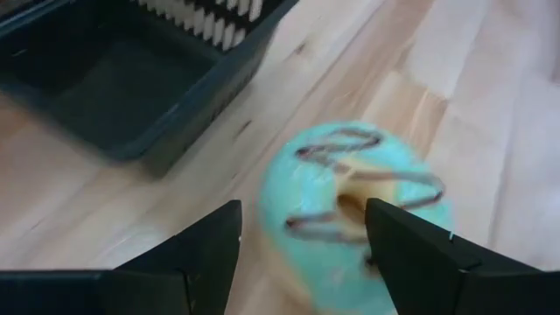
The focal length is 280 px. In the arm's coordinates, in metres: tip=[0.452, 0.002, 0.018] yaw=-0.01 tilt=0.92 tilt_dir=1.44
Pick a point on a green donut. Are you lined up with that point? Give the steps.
Green donut: pixel (354, 210)
Where the gripper would land if lowered straight down: (308, 209)
Error right in the image ≈ 0.019 m
Error up in the image ≈ 0.001 m
Image right, in the arm's axes = (cos(yaw), sin(yaw)) = (cos(-0.01), sin(-0.01)) = (1.000, -0.010)
Image up, in the arm's axes = (-sin(yaw), cos(yaw)) = (0.010, 1.000)
Move = error right × image right + error up × image up = 0.019 × (1.000, -0.010) + 0.001 × (0.010, 1.000) = (0.019, 0.001) m
Goal = tip + move = (0.452, 0.002) + (0.019, 0.001) = (0.471, 0.003) m
Distance to move = √(0.019² + 0.001²) = 0.019 m
Lined up (within 0.02 m)? 0.019 < 0.02, so yes
